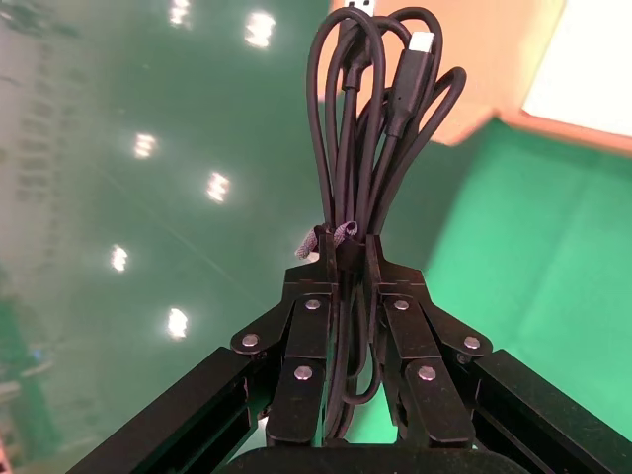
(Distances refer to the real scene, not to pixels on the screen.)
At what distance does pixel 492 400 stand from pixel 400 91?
0.338 ft

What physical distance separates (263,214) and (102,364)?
644mm

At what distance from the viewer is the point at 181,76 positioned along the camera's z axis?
2.536ft

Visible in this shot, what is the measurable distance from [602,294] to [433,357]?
0.357m

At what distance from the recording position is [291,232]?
61.1cm

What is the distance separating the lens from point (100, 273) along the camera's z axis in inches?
39.46

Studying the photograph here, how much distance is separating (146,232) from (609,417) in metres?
0.794

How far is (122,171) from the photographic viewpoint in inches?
36.32

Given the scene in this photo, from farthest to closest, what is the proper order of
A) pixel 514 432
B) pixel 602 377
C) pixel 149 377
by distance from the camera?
pixel 149 377 > pixel 602 377 > pixel 514 432

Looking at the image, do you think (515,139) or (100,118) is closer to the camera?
(515,139)

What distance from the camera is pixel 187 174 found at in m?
0.771

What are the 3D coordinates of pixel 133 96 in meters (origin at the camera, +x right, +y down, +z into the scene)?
(-0.372, -0.287, 0.886)

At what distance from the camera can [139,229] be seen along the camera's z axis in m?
0.882

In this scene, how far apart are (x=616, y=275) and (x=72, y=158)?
1.162 meters

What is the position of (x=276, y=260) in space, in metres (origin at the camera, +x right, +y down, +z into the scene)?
(-0.057, 0.034, 0.630)

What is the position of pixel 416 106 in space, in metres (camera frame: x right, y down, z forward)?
(0.035, -0.046, 0.150)

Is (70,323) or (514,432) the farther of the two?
(70,323)

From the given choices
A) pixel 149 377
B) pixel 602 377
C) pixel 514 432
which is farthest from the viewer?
pixel 149 377

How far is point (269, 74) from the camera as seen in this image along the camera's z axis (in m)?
0.635

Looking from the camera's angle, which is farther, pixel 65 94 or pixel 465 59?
pixel 65 94

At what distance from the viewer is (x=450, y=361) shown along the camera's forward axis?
107 millimetres

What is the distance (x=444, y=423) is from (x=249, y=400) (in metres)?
0.046

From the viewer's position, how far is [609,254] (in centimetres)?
37.1
